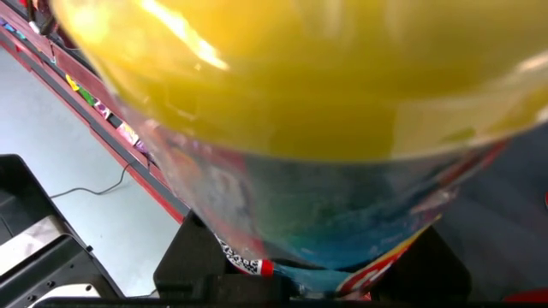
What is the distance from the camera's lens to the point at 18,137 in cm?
158.2

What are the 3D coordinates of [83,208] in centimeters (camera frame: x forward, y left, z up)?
(135.6, 91.9, -27.1)

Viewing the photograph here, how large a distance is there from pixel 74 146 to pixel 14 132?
403mm

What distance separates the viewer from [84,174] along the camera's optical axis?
1445 mm

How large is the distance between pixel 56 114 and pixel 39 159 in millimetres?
310

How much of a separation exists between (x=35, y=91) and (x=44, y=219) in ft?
5.795

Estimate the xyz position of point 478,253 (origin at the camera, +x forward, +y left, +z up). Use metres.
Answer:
(0.247, -0.182, -0.090)

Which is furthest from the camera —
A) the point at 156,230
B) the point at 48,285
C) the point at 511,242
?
the point at 156,230

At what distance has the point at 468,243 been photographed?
9.94 inches

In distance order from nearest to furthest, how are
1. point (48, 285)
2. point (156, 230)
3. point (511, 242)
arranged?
point (511, 242) → point (48, 285) → point (156, 230)

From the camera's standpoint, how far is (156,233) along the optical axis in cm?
128.2

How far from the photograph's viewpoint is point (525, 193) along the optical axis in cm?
27.8

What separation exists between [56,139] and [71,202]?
0.433 metres

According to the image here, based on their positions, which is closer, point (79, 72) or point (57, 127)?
point (79, 72)

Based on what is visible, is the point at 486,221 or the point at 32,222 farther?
the point at 32,222

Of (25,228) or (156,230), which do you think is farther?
(156,230)

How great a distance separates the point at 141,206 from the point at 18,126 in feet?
3.202

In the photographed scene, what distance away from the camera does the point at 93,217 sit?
132.7 centimetres

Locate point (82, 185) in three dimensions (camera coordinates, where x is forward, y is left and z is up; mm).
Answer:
(1413, 962, -165)

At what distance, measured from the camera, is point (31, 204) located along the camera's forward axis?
48.1 cm

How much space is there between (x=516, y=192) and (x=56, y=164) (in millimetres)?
1840

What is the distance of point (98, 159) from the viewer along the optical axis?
1490mm

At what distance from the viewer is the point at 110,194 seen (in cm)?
138.7
